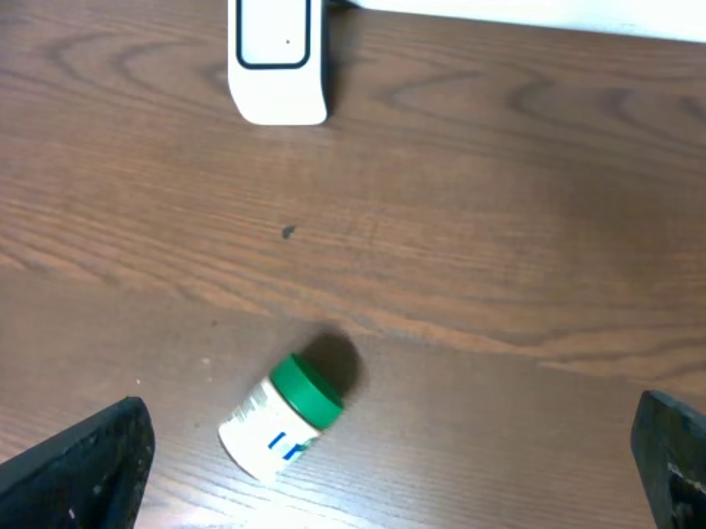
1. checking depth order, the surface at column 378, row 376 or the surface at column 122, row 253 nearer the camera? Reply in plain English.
I'd say the surface at column 378, row 376.
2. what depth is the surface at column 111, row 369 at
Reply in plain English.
Its depth is about 47.1 cm.
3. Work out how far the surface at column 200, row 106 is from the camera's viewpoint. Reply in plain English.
52.7 cm, roughly.
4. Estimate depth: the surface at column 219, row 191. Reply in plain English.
Approximately 49.9 cm.
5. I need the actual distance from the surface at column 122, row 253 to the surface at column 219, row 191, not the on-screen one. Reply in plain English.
Around 11.6 cm, point to point.
